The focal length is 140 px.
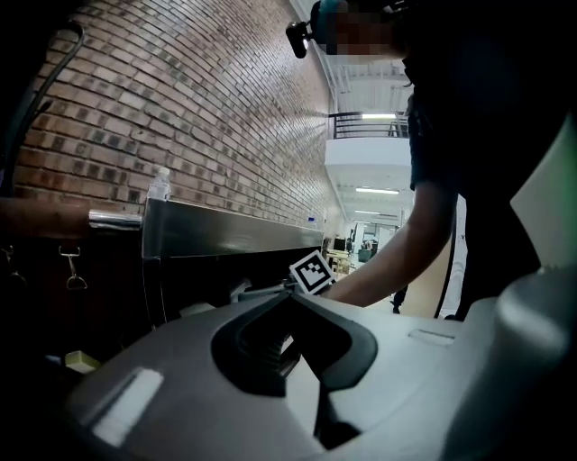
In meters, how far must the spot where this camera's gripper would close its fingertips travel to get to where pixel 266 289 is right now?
0.178

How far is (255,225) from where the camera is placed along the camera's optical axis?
29.4 centimetres

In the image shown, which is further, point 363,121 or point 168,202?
point 363,121

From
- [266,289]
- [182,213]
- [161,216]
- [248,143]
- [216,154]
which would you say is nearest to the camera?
[161,216]

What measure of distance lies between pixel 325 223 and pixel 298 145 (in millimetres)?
1982

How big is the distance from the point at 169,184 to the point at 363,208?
532.8cm

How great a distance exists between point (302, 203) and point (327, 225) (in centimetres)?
183.9

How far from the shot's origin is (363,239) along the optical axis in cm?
505.6

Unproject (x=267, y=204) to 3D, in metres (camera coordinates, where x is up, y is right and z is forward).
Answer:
(0.201, -0.170, 1.115)

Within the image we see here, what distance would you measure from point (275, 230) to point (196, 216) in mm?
208

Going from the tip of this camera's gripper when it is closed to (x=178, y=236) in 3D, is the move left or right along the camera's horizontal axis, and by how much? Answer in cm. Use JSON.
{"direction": "left", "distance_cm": 16.0}

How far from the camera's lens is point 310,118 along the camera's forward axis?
1.728m

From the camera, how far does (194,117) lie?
475mm

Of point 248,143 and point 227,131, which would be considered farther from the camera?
point 248,143

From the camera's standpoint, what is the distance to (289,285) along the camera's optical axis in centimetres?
25.2

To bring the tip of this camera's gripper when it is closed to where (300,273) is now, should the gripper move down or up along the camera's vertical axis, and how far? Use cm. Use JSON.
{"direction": "down", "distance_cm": 2.8}

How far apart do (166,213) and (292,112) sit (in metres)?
1.725

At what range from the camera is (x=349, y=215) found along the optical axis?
5.103 meters

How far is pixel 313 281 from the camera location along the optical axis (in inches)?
9.32

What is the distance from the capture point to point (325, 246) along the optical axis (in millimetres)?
877

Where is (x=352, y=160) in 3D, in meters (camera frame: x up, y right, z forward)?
(1.322, 1.241, 2.331)

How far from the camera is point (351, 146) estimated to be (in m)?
2.332

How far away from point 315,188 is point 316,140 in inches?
32.61

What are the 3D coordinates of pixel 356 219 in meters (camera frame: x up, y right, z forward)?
(0.377, 2.660, 4.937)

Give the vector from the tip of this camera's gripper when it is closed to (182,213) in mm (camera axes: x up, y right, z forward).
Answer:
(75, -156, 54)

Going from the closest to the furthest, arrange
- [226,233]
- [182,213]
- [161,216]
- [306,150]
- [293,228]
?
[161,216] < [182,213] < [226,233] < [293,228] < [306,150]

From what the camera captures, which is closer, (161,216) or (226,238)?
(161,216)
